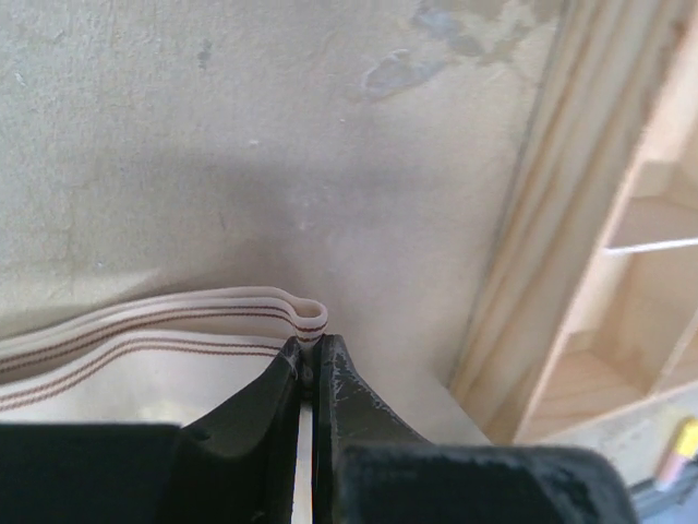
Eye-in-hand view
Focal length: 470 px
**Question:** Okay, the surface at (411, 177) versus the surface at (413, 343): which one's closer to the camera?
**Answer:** The surface at (411, 177)

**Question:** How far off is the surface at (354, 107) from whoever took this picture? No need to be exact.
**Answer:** 160 mm

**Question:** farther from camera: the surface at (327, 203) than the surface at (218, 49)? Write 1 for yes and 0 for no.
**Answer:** 1

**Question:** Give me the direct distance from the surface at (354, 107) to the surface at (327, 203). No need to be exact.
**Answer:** 35 mm

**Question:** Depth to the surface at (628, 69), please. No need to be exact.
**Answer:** 158 mm

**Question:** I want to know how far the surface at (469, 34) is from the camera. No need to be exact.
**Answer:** 165 mm

